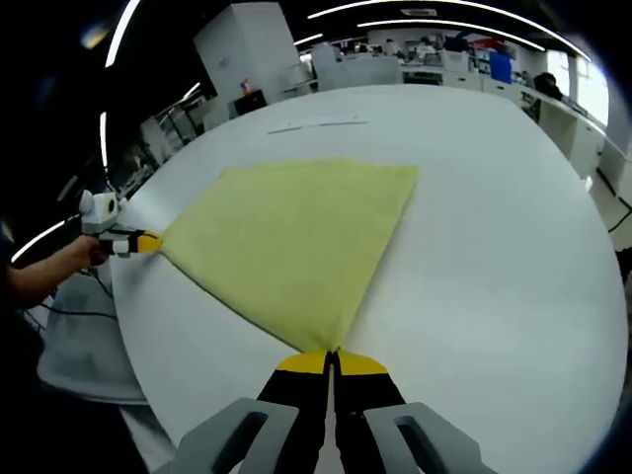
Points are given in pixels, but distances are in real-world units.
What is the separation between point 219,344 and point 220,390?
0.041 m

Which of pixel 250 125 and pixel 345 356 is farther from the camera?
pixel 250 125

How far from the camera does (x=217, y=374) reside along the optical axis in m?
0.130

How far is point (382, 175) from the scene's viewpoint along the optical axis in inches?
8.75

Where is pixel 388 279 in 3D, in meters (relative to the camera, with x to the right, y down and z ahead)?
(0.044, 0.019, 0.146)

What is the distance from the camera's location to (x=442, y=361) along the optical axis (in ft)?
0.330

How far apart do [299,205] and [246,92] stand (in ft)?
9.706

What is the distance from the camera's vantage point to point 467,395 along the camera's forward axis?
3.21 inches

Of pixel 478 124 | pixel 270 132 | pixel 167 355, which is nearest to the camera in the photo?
pixel 167 355

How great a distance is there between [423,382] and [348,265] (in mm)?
98

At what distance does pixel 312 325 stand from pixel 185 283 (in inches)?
6.91

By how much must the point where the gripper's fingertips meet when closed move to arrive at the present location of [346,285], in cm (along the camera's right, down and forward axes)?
(0.1, -3.3, 1.9)

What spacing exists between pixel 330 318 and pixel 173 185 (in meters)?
0.738

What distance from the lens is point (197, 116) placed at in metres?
3.756

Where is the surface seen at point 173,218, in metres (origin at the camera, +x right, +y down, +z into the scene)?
(-0.323, -0.074, 0.346)

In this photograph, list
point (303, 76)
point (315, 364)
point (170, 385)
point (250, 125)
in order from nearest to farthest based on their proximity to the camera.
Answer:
point (315, 364), point (170, 385), point (250, 125), point (303, 76)

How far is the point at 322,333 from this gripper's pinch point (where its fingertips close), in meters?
0.016

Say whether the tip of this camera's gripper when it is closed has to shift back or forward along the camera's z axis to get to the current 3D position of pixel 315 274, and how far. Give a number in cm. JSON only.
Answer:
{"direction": "forward", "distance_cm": 3.2}

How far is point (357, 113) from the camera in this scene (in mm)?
420

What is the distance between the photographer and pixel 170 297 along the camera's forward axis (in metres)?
0.200

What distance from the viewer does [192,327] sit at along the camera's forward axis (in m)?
0.165

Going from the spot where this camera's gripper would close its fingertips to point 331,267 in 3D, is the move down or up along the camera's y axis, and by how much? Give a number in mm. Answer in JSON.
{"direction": "up", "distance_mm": 46}

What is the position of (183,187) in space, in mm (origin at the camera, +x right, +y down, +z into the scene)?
(-410, -190, 468)

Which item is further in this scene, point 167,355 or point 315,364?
point 167,355

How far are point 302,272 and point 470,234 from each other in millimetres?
145

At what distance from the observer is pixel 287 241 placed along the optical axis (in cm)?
19.0
